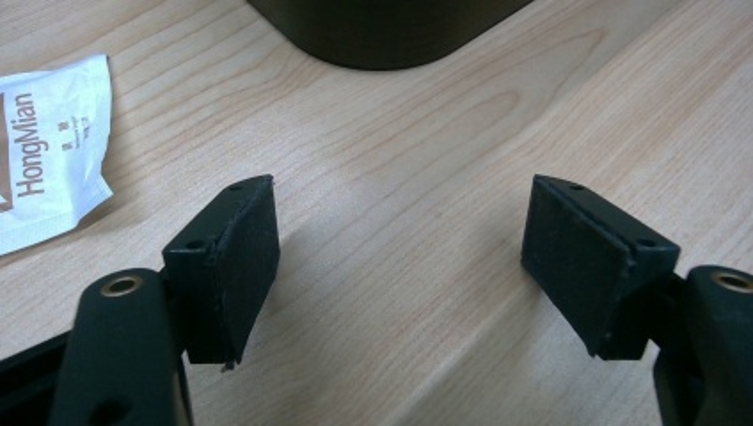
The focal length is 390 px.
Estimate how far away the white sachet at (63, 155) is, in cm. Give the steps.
Physical size ≈ 2.9 cm
Opposite edges: (7, 155), (103, 155)
Size in the image = 103 - 7 = 96 px
Distance = focal length × physical size / size in the image = 390 × 2.9 / 96 = 11.8 cm
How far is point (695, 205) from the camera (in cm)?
11.4
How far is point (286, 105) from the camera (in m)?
0.125
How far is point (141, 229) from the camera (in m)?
0.106
